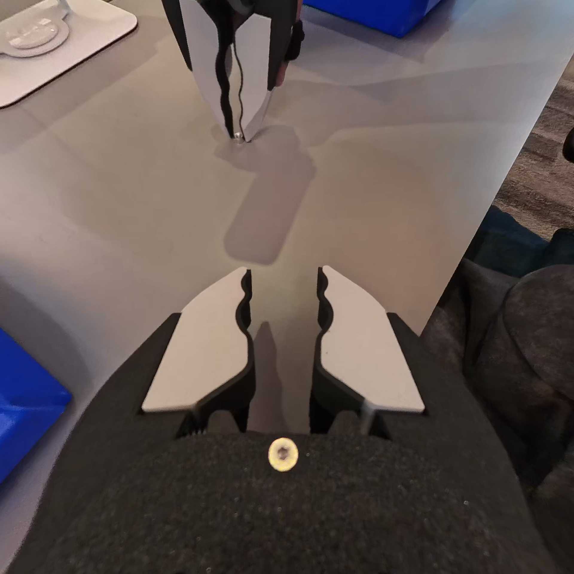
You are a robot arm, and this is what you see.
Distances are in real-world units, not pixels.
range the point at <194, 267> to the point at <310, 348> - 113 millimeters
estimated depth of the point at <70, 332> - 180 millimeters
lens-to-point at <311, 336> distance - 174 millimeters
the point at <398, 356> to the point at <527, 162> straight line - 1635 millimeters
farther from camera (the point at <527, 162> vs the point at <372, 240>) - the point at <527, 162>
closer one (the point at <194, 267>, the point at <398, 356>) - the point at <398, 356>
